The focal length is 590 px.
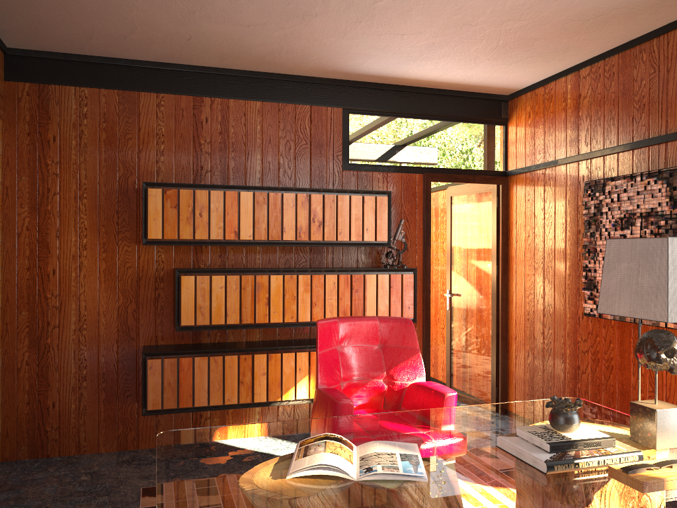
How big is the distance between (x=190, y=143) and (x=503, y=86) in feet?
7.77

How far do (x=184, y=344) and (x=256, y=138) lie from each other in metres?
1.50

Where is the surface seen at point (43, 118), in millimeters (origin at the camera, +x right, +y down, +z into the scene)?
(-1869, -858, 3720)

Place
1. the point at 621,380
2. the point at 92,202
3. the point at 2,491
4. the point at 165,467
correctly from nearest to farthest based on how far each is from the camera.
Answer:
the point at 165,467
the point at 2,491
the point at 621,380
the point at 92,202

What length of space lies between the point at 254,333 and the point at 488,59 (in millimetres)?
2423

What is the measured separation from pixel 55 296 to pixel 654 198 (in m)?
3.64

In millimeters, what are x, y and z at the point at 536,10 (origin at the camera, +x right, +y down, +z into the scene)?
(1034, -1269, 3061)

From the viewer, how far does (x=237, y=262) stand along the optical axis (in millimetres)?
4085

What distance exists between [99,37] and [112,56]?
346 millimetres

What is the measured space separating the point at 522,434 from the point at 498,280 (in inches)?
113

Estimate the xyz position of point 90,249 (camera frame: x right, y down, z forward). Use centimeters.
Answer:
(-161, -3, 380)

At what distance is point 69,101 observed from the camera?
3763 millimetres

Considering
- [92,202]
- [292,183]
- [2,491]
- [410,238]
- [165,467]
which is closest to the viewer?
[165,467]

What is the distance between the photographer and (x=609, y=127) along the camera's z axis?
3660 mm

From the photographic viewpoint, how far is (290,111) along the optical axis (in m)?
4.19

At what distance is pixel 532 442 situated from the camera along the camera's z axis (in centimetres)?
196

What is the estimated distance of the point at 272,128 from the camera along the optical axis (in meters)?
4.15

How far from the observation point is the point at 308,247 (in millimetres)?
4236

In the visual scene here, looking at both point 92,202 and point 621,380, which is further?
point 92,202

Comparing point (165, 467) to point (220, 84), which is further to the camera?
point (220, 84)

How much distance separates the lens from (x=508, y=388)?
470cm

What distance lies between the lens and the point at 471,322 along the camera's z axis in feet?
16.6

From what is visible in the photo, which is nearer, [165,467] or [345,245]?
[165,467]
